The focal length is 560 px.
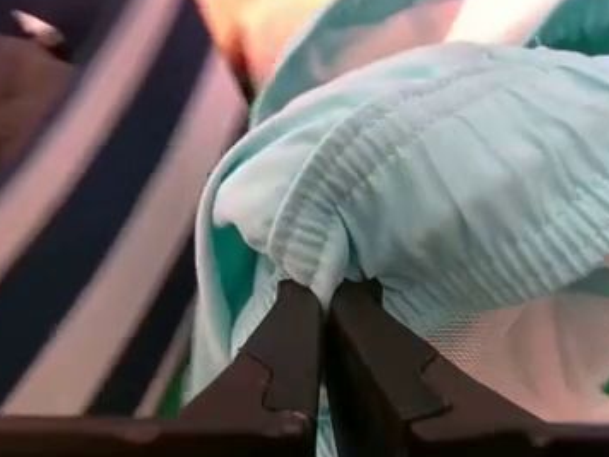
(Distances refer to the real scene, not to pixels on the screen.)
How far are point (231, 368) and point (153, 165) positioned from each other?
309 mm

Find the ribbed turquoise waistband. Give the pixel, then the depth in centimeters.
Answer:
[337, 249], 10.2 centimeters

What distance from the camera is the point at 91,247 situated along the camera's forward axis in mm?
317

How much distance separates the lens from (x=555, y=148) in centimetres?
10.4

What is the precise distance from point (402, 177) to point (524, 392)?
0.237 feet

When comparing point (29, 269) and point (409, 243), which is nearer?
point (409, 243)

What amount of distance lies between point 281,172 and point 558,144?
0.050 m

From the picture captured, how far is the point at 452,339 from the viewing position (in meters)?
0.120

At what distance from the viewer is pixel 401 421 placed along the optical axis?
2.40 inches

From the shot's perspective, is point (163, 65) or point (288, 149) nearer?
point (288, 149)

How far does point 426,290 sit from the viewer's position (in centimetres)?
11.2

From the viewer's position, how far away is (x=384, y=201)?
0.102m

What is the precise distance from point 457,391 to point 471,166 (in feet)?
0.158

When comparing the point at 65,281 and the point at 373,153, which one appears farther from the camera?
the point at 65,281

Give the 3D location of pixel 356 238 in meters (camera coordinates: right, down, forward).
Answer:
(0.009, 0.002, 0.104)

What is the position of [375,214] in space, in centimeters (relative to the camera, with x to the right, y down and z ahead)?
(1.3, -0.3, 10.3)

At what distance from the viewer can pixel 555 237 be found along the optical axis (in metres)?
0.104

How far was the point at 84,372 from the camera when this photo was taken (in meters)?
0.344
